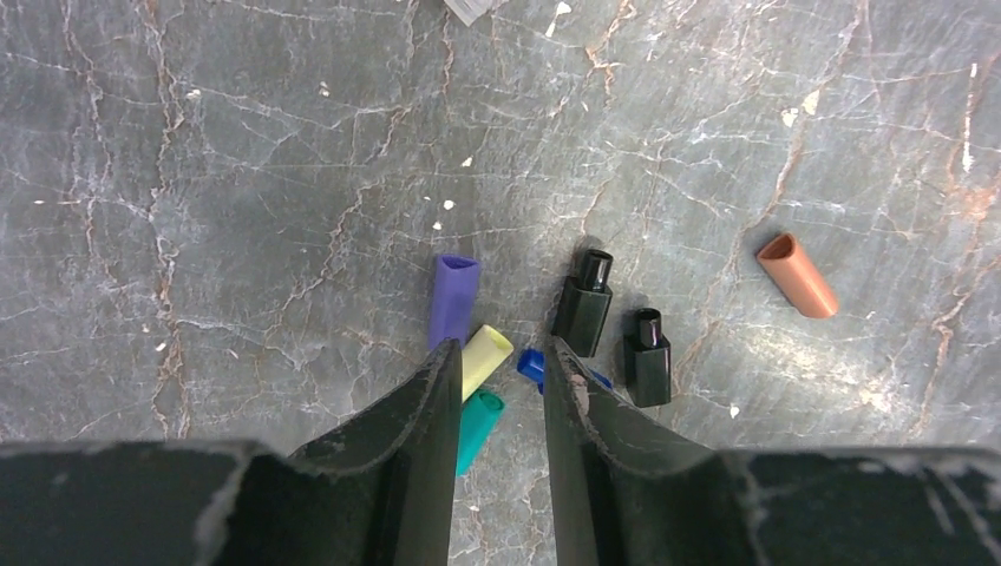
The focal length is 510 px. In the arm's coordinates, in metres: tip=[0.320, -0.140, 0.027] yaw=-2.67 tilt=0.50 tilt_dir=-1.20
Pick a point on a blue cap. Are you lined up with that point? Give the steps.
Blue cap: at (530, 362)
Where the gripper would land: (498, 319)
Error right in the picture ≈ 0.009 m
Error up in the picture ≈ -0.013 m
Picture right, in the arm's axes = (cos(yaw), sin(yaw)) = (cos(-2.67), sin(-2.67)) = (-0.891, -0.454)
Picture up, in the arm's axes = (-sin(yaw), cos(yaw)) = (0.454, -0.891)
Move = error right × picture right + error up × picture up = 0.009 × (-0.891, -0.454) + (-0.013) × (0.454, -0.891) = (-0.014, 0.007) m
New position = tip + move = (0.320, -0.140) + (-0.014, 0.007) = (0.306, -0.133) m
Distance to move = √((-0.014)² + 0.007²) = 0.016 m
Lined up (within 0.02 m)? 0.016 < 0.02, so yes
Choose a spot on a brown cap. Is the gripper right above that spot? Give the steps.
Brown cap: at (783, 258)
Where the gripper would land: (498, 319)
Error right in the picture ≈ 0.088 m
Error up in the picture ≈ 0.021 m
Picture right, in the arm's axes = (cos(yaw), sin(yaw)) = (cos(-2.67), sin(-2.67)) = (-0.891, -0.454)
Picture up, in the arm's axes = (-sin(yaw), cos(yaw)) = (0.454, -0.891)
Move = error right × picture right + error up × picture up = 0.088 × (-0.891, -0.454) + 0.021 × (0.454, -0.891) = (-0.069, -0.059) m
New position = tip + move = (0.320, -0.140) + (-0.069, -0.059) = (0.251, -0.199) m
Distance to move = √((-0.069)² + (-0.059)²) = 0.091 m
Lined up (within 0.02 m)? 0.091 ≥ 0.02, so no
